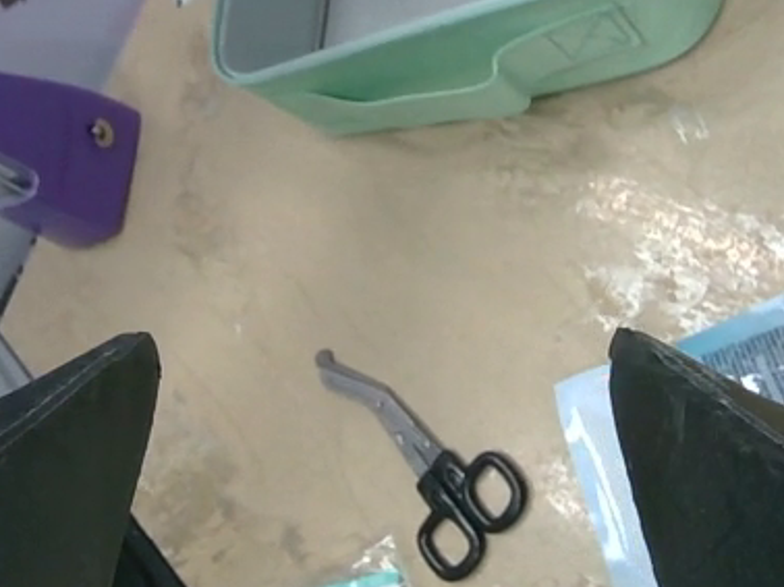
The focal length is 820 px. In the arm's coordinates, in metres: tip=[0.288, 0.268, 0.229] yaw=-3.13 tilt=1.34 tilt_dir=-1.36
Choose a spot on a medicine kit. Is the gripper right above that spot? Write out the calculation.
Medicine kit: at (376, 42)
Where the gripper would land: (745, 468)
Offset right in the picture ≈ -0.099 m
Offset up in the picture ≈ 0.181 m
Picture right, in the arm's axes = (cos(yaw), sin(yaw)) = (cos(-3.13), sin(-3.13)) = (-1.000, -0.012)
Picture up, in the arm's axes = (-sin(yaw), cos(yaw)) = (0.012, -1.000)
Move = offset right · picture right + offset up · picture up = -0.099 · (-1.000, -0.012) + 0.181 · (0.012, -1.000) = (0.101, -0.180) m
Goal = tip + move = (0.288, 0.268) + (0.101, -0.180) = (0.389, 0.088) m
Distance to move = √(0.101² + (-0.180)²) = 0.206 m
Lined up (within 0.02 m)? 0.206 ≥ 0.02, so no
